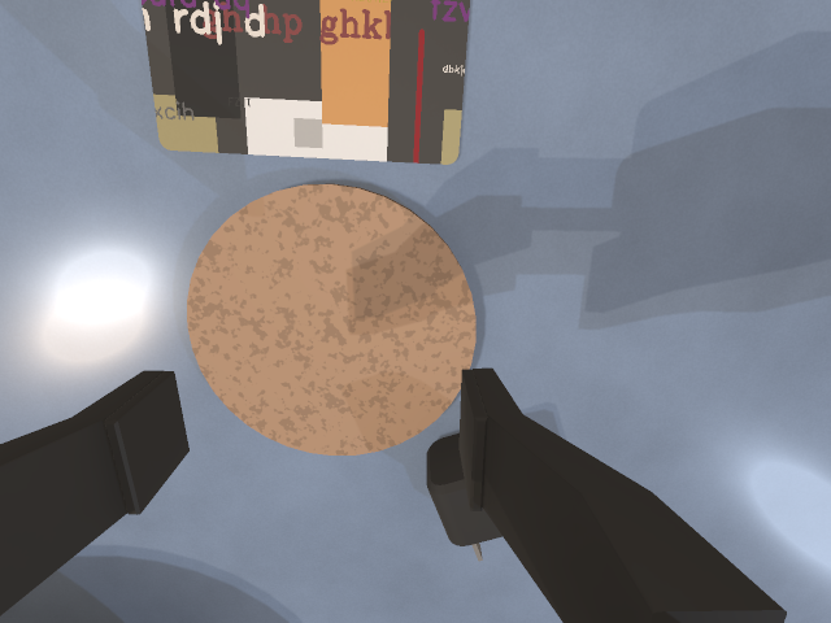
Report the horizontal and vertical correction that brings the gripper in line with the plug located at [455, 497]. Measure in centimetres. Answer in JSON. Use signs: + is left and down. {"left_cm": -3.3, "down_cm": 4.2}
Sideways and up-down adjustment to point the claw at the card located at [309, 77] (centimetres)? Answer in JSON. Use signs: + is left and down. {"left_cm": 0.7, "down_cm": -7.5}
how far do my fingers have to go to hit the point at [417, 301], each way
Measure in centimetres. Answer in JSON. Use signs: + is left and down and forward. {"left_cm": -2.2, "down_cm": -1.2, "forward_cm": 4.4}
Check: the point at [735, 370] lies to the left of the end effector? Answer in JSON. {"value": false}
